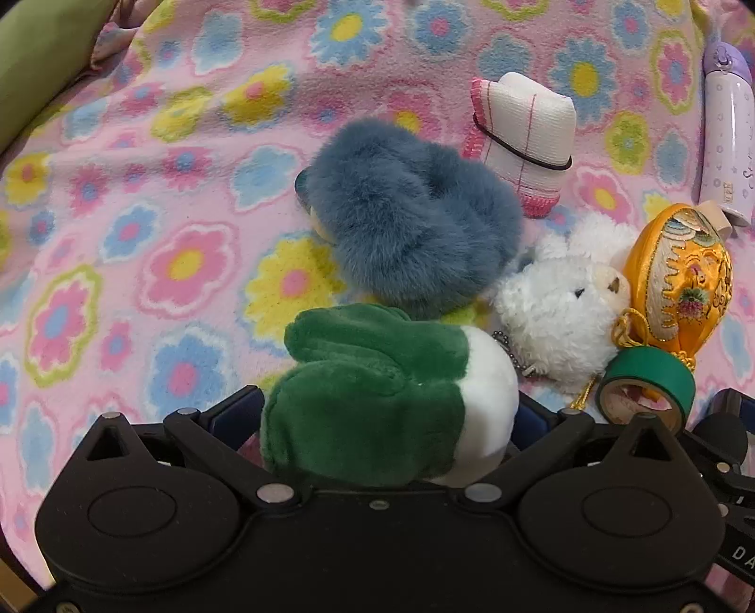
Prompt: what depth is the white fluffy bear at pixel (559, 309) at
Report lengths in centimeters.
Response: 12.6 centimeters

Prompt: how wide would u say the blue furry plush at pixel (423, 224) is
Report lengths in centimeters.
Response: 9.3 centimeters

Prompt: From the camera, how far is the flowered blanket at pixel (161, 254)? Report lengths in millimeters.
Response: 178 millimeters

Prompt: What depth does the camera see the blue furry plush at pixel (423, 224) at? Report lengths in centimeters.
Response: 13.1 centimeters

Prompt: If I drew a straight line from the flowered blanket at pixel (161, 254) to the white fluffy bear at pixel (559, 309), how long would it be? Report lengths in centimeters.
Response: 21.0 centimeters

